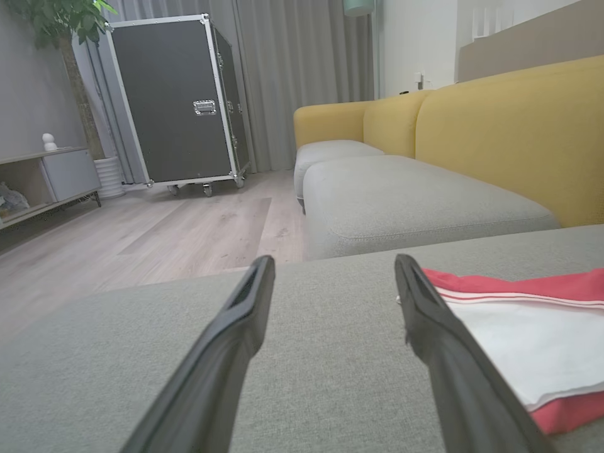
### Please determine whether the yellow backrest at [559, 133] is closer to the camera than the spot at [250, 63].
yes

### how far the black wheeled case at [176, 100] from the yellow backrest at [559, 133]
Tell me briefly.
8.0 feet or so.

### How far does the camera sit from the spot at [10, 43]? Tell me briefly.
Estimated at 7.9 feet.

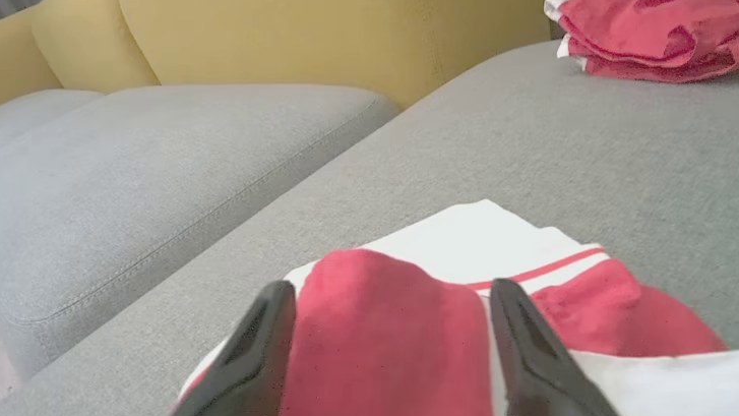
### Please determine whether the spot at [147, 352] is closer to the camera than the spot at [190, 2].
yes

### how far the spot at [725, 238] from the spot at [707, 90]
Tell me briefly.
0.6 feet or so.

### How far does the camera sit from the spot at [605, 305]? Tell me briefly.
Estimated at 0.5 feet.

